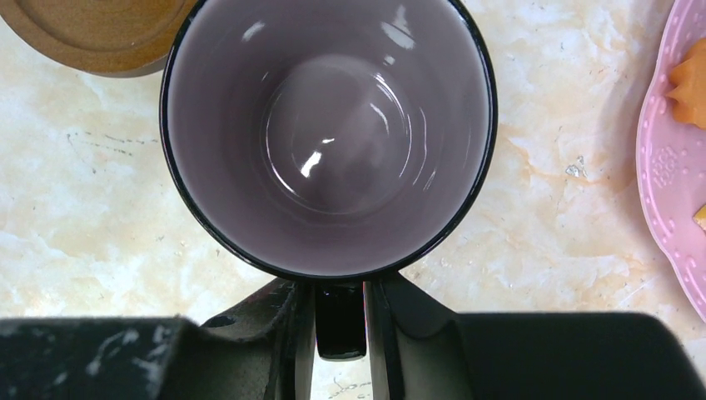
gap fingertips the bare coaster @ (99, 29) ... 15.8 cm
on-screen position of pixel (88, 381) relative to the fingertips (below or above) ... below
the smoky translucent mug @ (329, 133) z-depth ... 14.6 cm
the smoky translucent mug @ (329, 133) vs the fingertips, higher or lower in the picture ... higher
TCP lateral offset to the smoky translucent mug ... left by 0.6 cm
